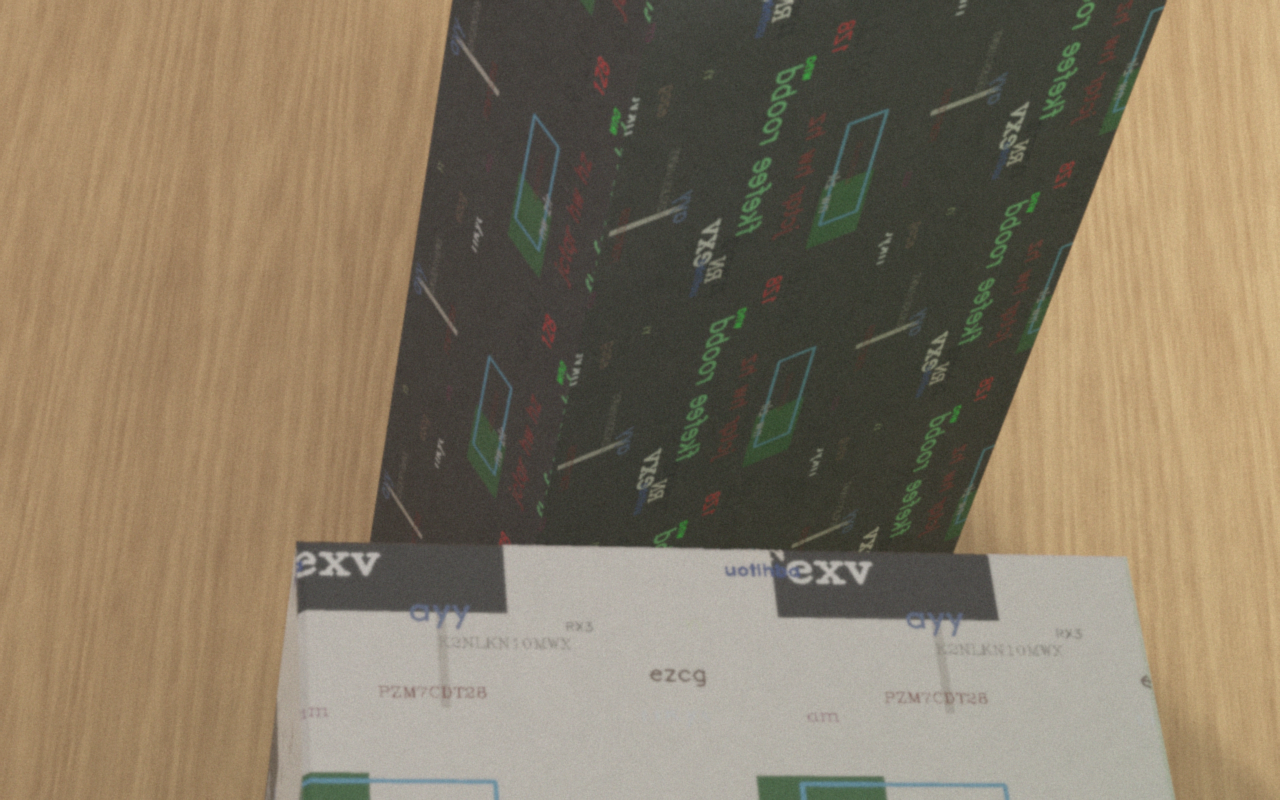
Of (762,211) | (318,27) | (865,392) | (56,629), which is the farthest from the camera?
(318,27)

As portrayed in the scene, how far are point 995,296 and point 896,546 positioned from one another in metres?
0.063

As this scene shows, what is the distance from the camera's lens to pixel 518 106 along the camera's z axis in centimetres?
44.0

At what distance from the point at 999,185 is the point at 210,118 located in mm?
190

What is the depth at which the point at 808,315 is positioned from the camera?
47.8 cm

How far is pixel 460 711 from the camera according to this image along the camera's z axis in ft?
1.157

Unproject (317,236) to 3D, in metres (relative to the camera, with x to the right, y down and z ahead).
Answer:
(-0.057, -0.029, 0.606)

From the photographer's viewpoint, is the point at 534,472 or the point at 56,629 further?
the point at 56,629

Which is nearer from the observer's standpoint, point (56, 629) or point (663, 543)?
point (663, 543)

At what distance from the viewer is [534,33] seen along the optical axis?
1.407 ft

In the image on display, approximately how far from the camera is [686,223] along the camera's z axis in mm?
441

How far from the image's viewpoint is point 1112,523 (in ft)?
1.947

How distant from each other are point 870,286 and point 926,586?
0.116 m

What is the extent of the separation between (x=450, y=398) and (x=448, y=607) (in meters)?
0.136

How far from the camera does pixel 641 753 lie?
1.158ft

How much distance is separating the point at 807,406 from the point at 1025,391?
4.65 inches

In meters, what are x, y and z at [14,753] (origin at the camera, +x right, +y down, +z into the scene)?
(-0.097, 0.055, 0.534)

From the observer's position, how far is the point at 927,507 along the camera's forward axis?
0.549 m

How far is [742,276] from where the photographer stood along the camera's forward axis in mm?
459

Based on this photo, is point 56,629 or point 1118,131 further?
point 1118,131

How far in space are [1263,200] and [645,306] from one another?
0.227 metres

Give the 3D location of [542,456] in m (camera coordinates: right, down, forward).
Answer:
(-0.013, 0.008, 0.472)

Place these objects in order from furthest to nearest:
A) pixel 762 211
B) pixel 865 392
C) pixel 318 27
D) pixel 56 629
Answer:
pixel 318 27
pixel 56 629
pixel 865 392
pixel 762 211
